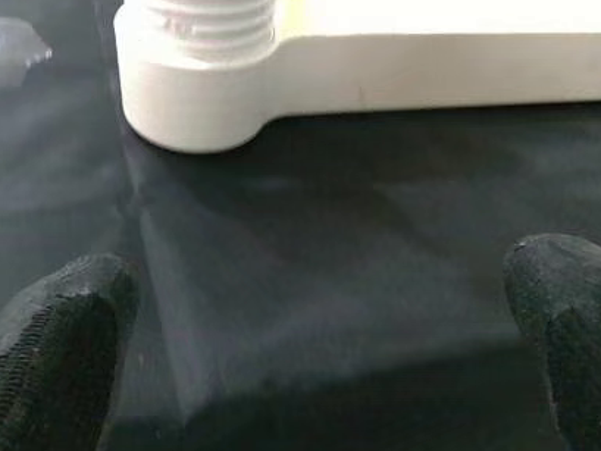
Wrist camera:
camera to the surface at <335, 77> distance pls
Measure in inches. 8.6
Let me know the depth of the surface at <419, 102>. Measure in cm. 24.4
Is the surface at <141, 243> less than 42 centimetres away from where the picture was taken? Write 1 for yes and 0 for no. 1
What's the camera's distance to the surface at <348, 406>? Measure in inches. 6.6
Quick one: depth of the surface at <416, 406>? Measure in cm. 17.4
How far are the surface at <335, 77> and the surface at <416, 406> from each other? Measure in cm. 11.7
